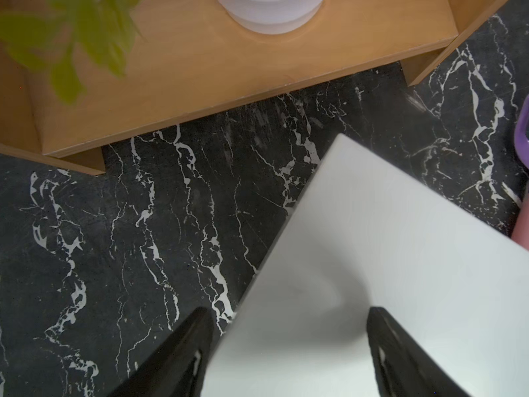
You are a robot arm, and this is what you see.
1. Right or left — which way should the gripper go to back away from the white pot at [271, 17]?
Right
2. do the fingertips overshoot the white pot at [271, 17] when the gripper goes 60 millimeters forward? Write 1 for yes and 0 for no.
0
